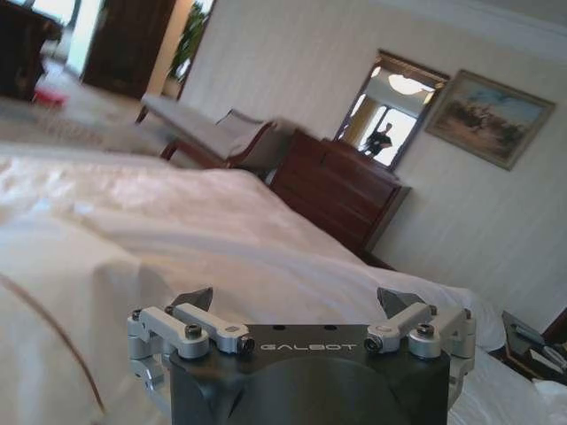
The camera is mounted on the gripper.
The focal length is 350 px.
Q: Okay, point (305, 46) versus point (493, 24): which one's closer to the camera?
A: Point (493, 24)
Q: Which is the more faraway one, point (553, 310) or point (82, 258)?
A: Point (553, 310)
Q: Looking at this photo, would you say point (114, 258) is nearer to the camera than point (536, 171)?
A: Yes
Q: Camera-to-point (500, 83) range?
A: About 2.90m
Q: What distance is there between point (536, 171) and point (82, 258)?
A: About 3.39m
